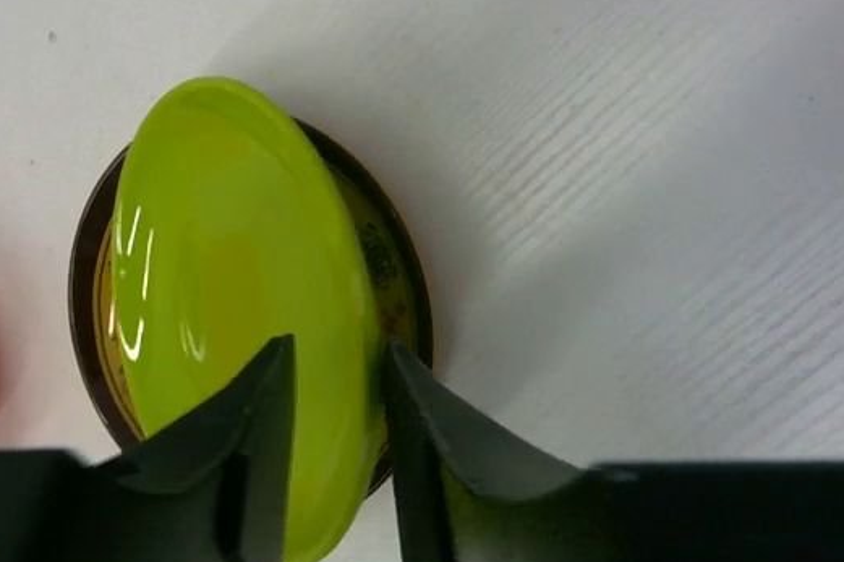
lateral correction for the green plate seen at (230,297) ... left 3.5 centimeters
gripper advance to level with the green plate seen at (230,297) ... 4.1 centimeters
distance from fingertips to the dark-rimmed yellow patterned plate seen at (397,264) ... 5.4 centimeters
